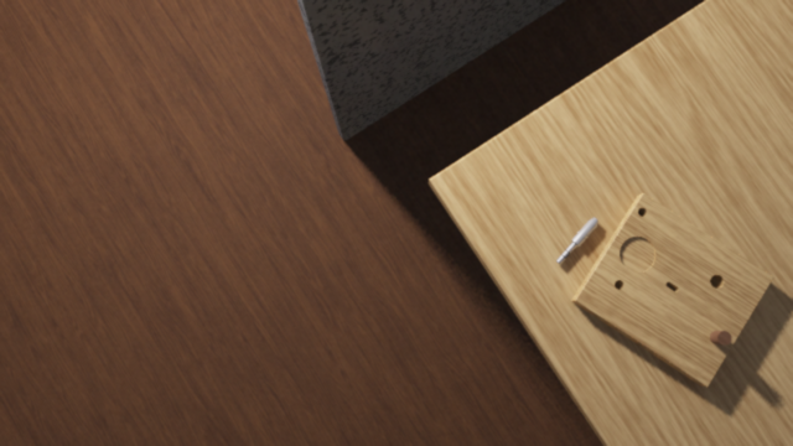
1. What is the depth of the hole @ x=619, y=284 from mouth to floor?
0.7 inches.
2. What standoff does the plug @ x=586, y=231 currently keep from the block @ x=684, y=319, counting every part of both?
0.8 inches.
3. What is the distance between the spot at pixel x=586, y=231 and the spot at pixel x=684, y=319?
5.6 inches.
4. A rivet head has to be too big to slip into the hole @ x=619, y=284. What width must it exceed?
0.4 inches.
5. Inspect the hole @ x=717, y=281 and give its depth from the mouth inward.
0.7 inches.
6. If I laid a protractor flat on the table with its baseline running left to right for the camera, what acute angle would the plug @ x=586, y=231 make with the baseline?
48°.
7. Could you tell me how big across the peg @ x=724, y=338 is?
0.6 inches.
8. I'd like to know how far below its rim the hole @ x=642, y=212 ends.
0.7 inches.
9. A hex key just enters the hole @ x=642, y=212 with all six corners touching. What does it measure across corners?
0.4 inches.
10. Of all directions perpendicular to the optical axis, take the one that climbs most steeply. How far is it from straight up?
83°.
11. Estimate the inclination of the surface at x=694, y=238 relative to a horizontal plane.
0°.
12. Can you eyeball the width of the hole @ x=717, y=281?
0.6 inches.
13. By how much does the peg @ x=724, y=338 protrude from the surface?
0.8 inches.
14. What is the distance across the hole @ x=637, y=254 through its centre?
1.6 inches.
